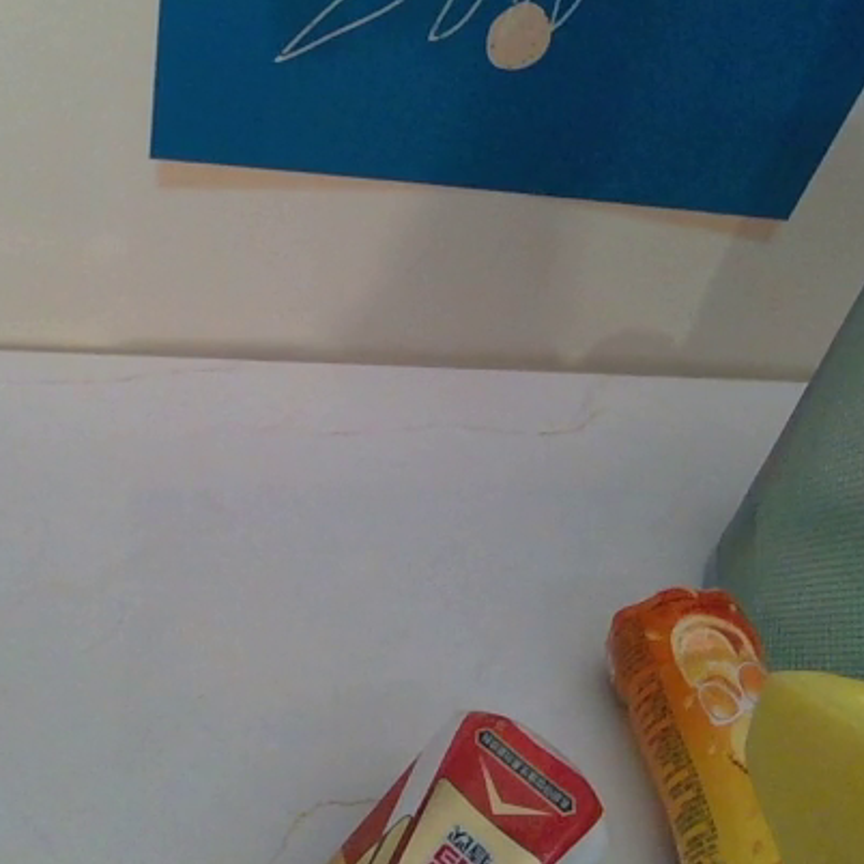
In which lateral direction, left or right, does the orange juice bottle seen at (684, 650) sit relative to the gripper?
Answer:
Right
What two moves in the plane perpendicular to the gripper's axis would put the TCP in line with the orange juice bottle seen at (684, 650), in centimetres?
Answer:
14.8 cm right and 16.7 cm down
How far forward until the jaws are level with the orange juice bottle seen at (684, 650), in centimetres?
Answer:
19.7 cm
